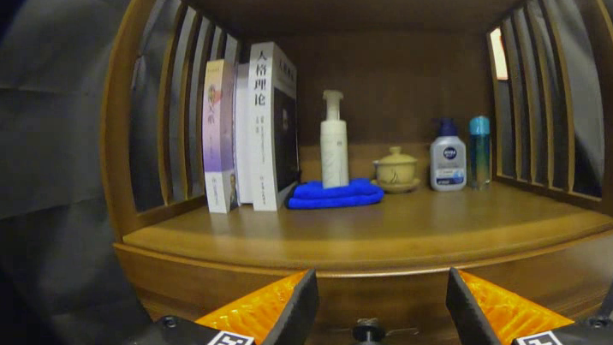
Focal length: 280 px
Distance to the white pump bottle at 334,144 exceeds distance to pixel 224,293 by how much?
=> 8.4in
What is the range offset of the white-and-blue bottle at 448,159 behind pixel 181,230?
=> 4.3in
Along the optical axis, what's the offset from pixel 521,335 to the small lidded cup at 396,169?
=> 14.5in
